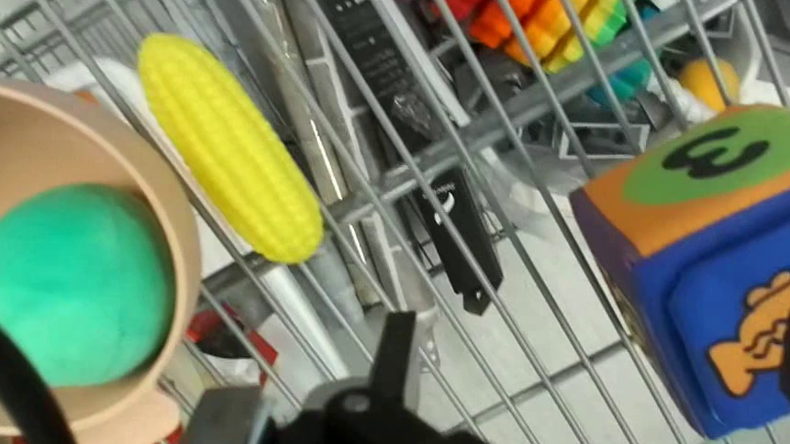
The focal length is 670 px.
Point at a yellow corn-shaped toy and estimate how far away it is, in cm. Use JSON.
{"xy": [229, 148], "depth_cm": 23.0}
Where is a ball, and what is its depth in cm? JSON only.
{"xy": [72, 283], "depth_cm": 20.6}
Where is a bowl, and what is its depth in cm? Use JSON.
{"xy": [104, 141], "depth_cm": 19.9}
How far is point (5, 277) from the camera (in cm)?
20.3
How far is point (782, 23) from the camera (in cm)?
71.4
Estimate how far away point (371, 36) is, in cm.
67.9
